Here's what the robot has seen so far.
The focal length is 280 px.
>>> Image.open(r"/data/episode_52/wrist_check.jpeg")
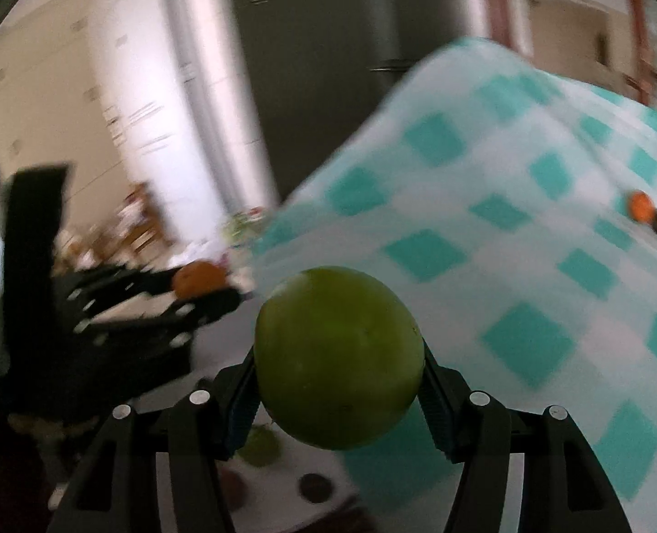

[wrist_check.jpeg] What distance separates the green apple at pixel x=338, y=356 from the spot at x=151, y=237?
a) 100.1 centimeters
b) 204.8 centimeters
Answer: b) 204.8 centimeters
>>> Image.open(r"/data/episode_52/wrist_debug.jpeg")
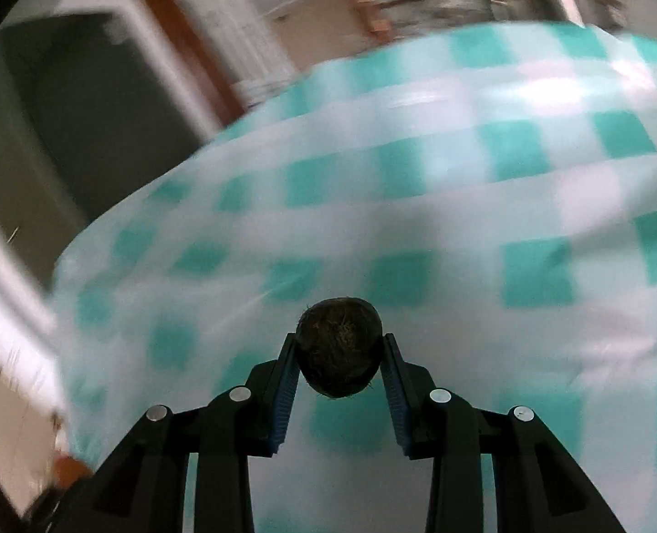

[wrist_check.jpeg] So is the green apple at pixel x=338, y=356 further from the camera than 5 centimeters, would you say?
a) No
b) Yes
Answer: b) Yes
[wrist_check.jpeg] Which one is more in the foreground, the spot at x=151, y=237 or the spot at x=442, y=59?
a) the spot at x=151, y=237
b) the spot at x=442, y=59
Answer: b) the spot at x=442, y=59
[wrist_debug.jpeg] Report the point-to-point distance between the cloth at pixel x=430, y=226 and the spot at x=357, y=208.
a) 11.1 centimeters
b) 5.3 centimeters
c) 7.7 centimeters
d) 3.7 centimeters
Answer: c) 7.7 centimeters
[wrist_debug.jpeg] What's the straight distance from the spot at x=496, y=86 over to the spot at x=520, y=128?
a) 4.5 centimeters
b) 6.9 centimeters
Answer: a) 4.5 centimeters
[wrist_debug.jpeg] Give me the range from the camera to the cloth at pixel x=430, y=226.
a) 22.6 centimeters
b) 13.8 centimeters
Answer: a) 22.6 centimeters
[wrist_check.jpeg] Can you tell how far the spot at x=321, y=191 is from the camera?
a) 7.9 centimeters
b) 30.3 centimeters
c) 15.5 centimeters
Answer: b) 30.3 centimeters
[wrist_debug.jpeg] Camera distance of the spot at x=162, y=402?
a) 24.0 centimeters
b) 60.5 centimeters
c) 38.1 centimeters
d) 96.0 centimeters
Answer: a) 24.0 centimeters
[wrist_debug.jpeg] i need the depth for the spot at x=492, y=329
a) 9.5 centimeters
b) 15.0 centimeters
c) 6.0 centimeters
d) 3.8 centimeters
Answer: b) 15.0 centimeters
